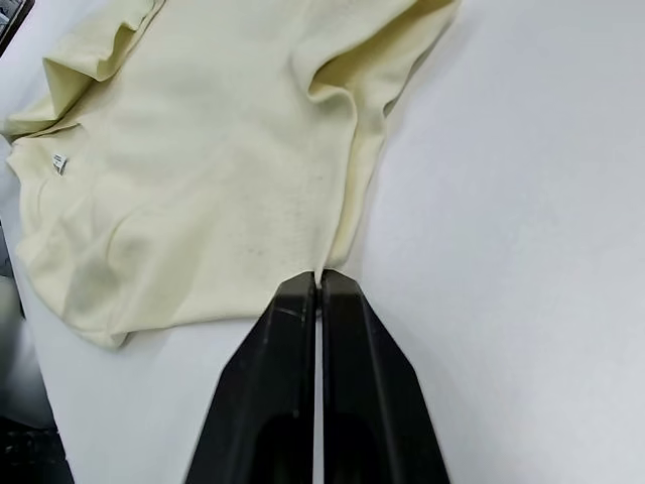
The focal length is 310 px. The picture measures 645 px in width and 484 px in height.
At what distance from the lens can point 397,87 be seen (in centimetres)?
10.9

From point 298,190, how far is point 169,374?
8.8 centimetres

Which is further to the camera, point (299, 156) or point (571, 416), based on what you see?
point (299, 156)

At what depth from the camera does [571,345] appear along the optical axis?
0.071 metres

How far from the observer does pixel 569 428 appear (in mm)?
67

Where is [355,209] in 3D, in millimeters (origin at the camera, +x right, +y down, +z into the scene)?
(11, -17, 102)

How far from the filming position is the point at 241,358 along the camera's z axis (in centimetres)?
6.3

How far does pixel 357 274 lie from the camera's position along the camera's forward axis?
0.098 meters

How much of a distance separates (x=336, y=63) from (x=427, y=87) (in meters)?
0.035

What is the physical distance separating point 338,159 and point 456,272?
55 mm

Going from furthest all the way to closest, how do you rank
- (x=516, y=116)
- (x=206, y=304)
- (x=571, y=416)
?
1. (x=206, y=304)
2. (x=516, y=116)
3. (x=571, y=416)

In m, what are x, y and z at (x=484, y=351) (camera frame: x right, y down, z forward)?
(0.042, 0.023, 0.078)

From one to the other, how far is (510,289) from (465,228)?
21 millimetres

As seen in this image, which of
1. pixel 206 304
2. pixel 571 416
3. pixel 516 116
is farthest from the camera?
pixel 206 304

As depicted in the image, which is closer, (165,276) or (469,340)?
(469,340)

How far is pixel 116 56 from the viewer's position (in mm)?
244

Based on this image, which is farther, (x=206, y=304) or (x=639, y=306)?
(x=206, y=304)

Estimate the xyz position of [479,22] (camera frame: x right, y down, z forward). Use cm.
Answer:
(5.4, -8.1, 10.4)

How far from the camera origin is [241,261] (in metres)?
0.117

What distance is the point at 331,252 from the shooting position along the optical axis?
0.101 m

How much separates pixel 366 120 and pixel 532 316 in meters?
0.081

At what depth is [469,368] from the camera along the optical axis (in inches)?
3.08

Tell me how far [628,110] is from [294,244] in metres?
0.101
